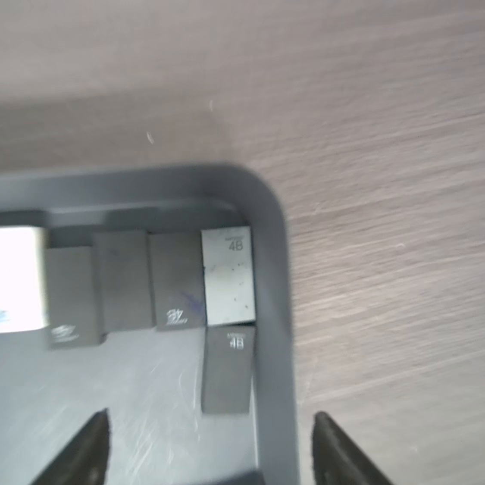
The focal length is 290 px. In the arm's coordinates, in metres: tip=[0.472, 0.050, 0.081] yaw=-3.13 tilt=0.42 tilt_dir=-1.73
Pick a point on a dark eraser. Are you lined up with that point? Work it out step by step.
Dark eraser: pixel (226, 372)
Spot straight below the gripper: (211, 357)
Offset right in the picture ≈ 0.008 m
Offset up in the picture ≈ -0.008 m
Picture right, in the arm's axes = (cos(yaw), sin(yaw)) = (cos(-3.13), sin(-3.13)) = (-1.000, -0.012)
Picture up, in the arm's axes = (-sin(yaw), cos(yaw)) = (0.012, -1.000)
Move = offset right * picture right + offset up * picture up = 0.008 * (-1.000, -0.012) + (-0.008) * (0.012, -1.000) = (-0.008, 0.008) m
New position = tip + move = (0.472, 0.050) + (-0.008, 0.008) = (0.464, 0.058) m
Distance to move = sqrt((-0.008)^2 + 0.008^2) = 0.011 m
Lined up (within 0.02 m)? 0.011 < 0.02, so yes
